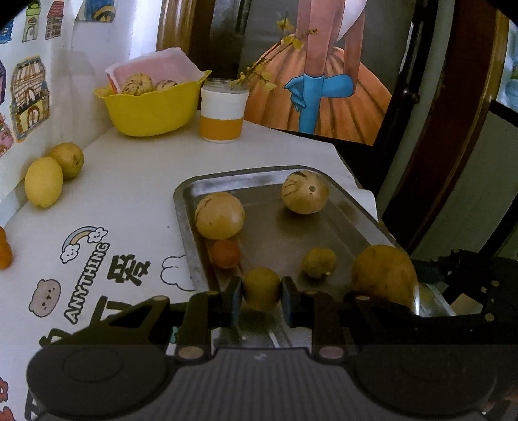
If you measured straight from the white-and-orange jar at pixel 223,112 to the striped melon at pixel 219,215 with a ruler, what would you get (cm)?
24.1 cm
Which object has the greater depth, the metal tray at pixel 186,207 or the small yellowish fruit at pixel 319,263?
the metal tray
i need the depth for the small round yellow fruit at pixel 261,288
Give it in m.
0.127 m
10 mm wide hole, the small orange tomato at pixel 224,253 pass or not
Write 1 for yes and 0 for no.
0
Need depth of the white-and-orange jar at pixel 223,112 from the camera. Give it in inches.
14.5 in
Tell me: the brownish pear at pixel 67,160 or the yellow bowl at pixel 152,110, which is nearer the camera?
the brownish pear
